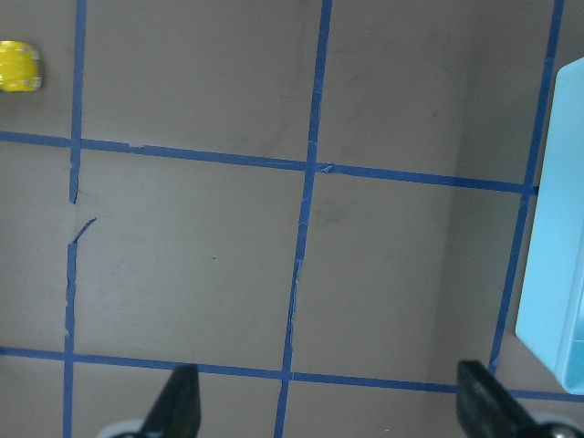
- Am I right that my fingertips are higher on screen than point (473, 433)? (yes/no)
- yes
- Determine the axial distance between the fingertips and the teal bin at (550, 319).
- 25.4 centimeters
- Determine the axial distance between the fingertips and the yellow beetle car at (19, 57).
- 27.3 centimeters
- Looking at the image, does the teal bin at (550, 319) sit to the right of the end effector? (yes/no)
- yes
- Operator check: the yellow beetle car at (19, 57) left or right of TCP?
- left
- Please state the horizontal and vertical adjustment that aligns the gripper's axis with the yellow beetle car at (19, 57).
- 28.1 centimeters to the left, then 18.7 centimeters up
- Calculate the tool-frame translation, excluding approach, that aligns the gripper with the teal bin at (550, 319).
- 24.2 centimeters to the right, then 7.1 centimeters down
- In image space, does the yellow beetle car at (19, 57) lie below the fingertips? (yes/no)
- no
